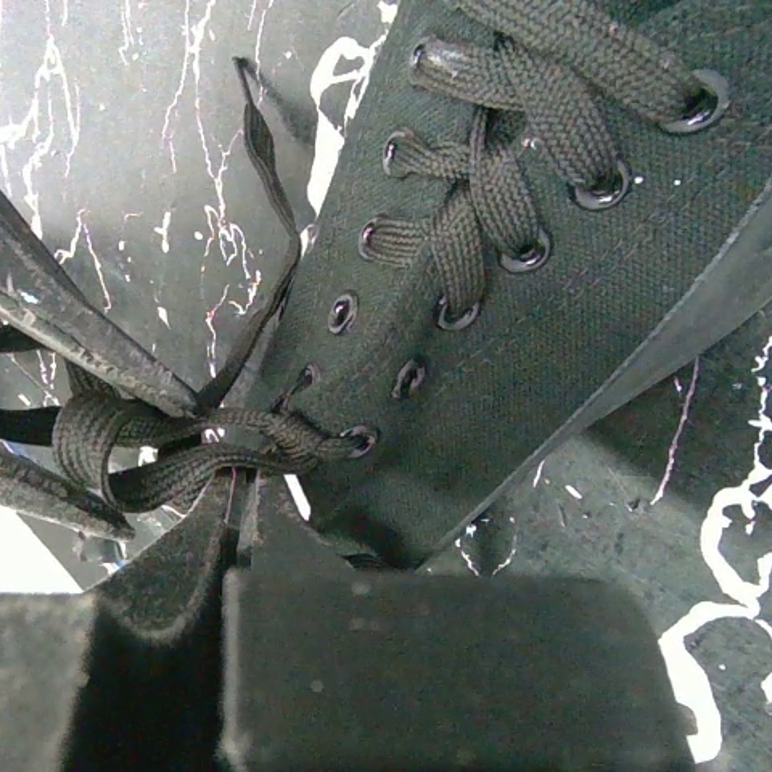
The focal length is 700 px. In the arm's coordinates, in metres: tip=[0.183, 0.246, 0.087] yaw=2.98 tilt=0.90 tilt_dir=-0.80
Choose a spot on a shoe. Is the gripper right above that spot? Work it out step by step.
Shoe: at (616, 156)
Going straight down, the gripper lands at: (247, 475)
Offset right in the image ≈ 0.055 m
Offset up in the image ≈ 0.067 m
Image right, in the arm's axes = (cos(yaw), sin(yaw)) = (cos(2.98), sin(2.98)) = (-0.987, 0.161)
Image up, in the arm's axes = (-sin(yaw), cos(yaw)) = (-0.161, -0.987)
Move = offset right × image right + offset up × image up = 0.055 × (-0.987, 0.161) + 0.067 × (-0.161, -0.987) = (-0.065, -0.057) m
Target = tip + move = (0.183, 0.246) + (-0.065, -0.057) = (0.118, 0.189) m
Distance to move = √((-0.065)² + (-0.057)²) = 0.086 m
Lined up (within 0.02 m)? 0.086 ≥ 0.02, so no
